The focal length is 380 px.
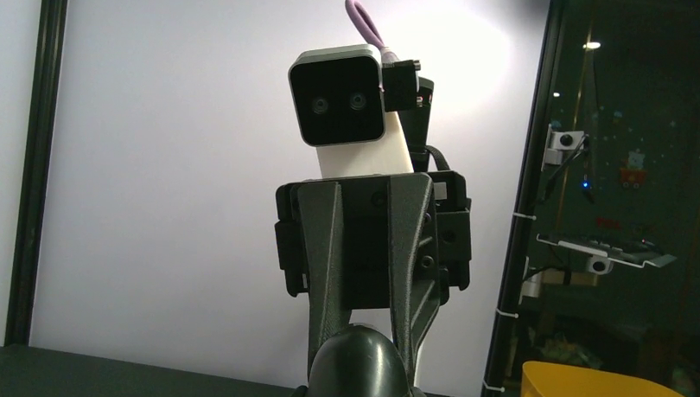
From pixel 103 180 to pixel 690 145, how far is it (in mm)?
2751

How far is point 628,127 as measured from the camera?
2.043 metres

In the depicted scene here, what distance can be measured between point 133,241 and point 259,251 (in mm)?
271

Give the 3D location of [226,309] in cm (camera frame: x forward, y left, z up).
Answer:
(80.4, 26.2, -23.6)

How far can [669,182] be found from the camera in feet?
6.757

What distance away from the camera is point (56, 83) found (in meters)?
0.793

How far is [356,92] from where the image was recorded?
179 mm

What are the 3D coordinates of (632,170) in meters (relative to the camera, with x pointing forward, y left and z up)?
(2.066, -1.595, 0.157)

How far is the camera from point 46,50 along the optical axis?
2.525ft

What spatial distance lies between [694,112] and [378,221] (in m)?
2.713

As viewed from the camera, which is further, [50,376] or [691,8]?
[691,8]

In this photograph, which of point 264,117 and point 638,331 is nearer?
point 264,117

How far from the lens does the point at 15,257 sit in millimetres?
785

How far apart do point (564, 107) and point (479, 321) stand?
0.487 m

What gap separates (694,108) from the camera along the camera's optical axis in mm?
2039

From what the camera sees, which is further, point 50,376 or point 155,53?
point 155,53

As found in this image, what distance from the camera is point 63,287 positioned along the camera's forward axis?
2.671ft

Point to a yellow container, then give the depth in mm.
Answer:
(595, 385), 741 mm
